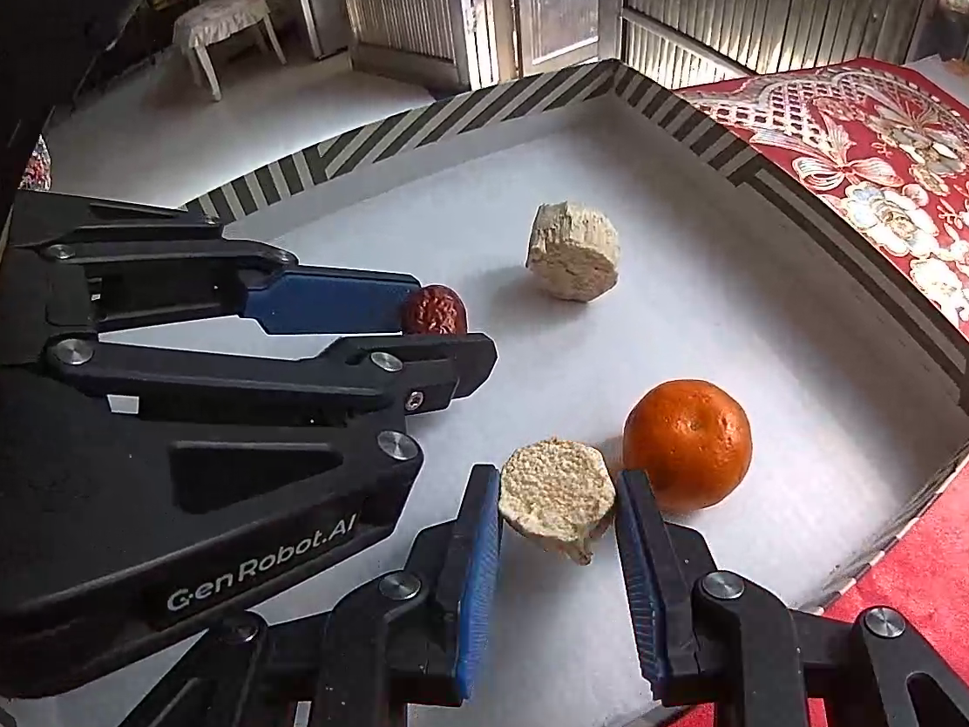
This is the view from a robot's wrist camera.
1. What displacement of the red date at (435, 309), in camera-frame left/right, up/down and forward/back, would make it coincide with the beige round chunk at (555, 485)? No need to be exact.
34 mm right, then 41 mm down, then 36 mm back
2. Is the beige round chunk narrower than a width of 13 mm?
no
